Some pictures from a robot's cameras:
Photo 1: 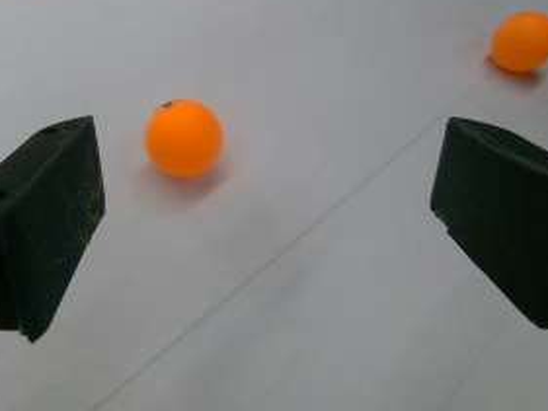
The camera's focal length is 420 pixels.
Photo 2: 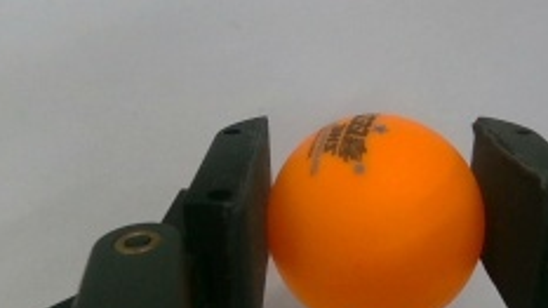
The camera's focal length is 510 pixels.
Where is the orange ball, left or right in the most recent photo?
right
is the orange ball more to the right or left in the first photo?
left
